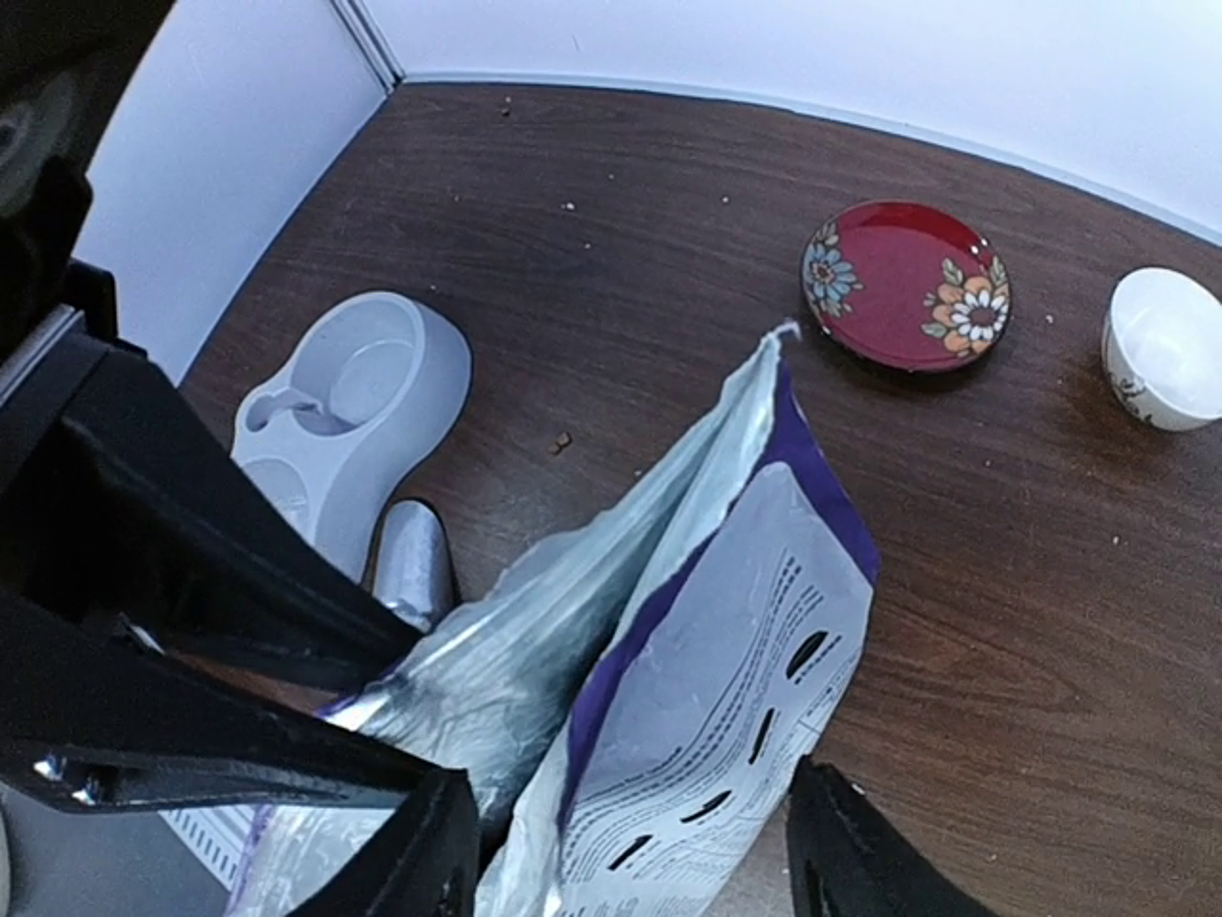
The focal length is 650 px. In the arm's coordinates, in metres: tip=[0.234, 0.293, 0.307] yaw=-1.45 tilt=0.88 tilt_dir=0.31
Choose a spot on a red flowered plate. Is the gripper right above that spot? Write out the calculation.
Red flowered plate: at (905, 285)
Where the gripper would land: (745, 753)
Gap right in the image ≈ 0.151 m
Gap up in the image ≈ 0.307 m
Image right, in the arm's axes = (cos(yaw), sin(yaw)) = (cos(-1.45), sin(-1.45)) = (0.121, -0.993)
Image up, in the arm's axes = (-sin(yaw), cos(yaw)) = (0.993, 0.121)
Move = gap right * image right + gap up * image up = 0.151 * (0.121, -0.993) + 0.307 * (0.993, 0.121) = (0.323, -0.113) m
Goal = tip + move = (0.234, 0.293) + (0.323, -0.113) = (0.557, 0.180) m
Distance to move = sqrt(0.323^2 + (-0.113)^2) = 0.342 m
Lined up (within 0.02 m)? 0.342 >= 0.02, so no
